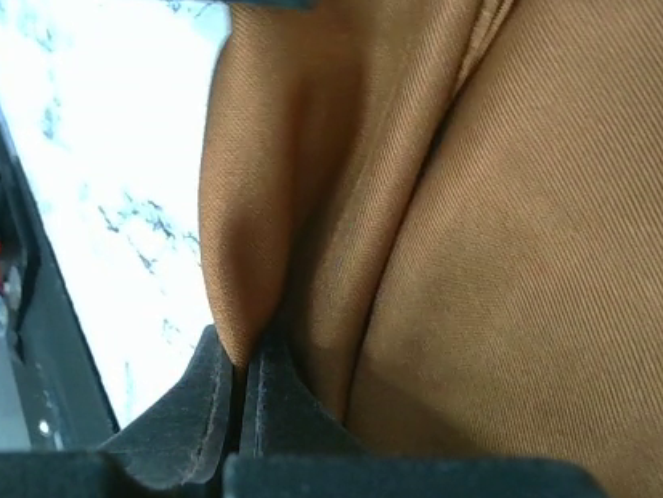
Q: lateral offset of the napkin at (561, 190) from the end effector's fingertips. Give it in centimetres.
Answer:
5.1 centimeters to the right
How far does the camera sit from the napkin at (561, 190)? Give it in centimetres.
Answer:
9.9 centimeters
